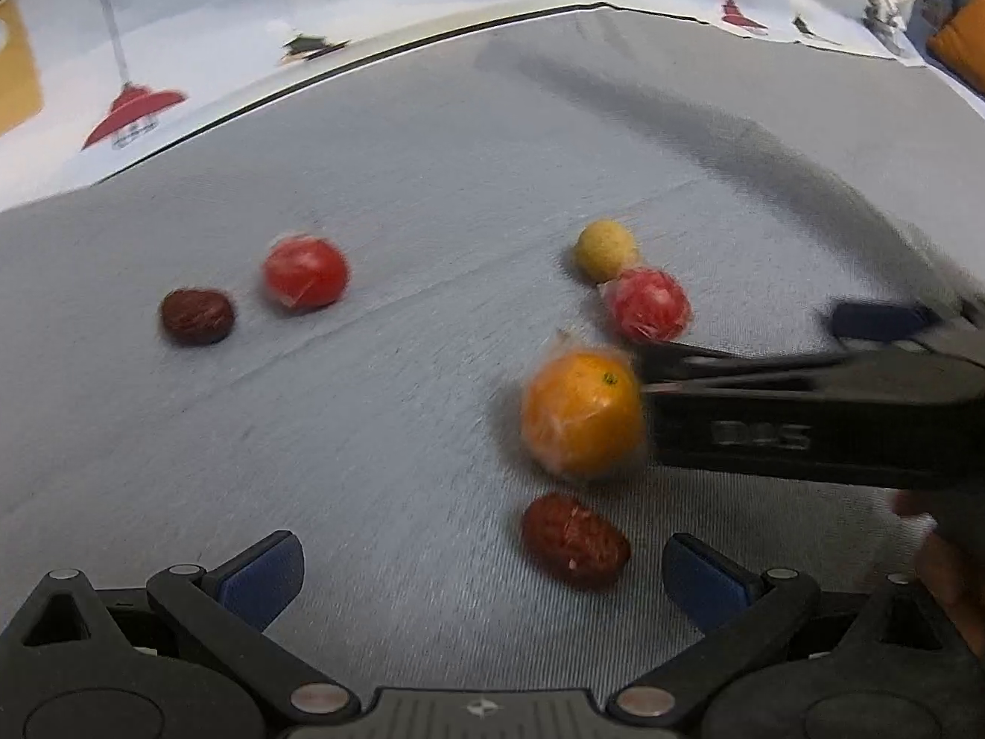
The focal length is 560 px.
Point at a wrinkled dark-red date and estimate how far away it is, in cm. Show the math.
Pixel: (576, 530)
Endpoints: (525, 512), (620, 575)
Apparent span = √((620 − 525)² + (575 − 512)²) = 114 px
Actual span ≈ 3.3 cm
Distance from the camera = focal length × actual span / apparent span = 560 × 3.3 / 114 = 16.2 cm
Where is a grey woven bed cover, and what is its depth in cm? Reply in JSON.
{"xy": [392, 167], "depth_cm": 25.2}
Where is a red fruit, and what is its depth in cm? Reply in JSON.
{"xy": [647, 305], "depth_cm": 19.0}
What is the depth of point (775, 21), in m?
0.487
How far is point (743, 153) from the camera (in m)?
0.264
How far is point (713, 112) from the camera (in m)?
0.268
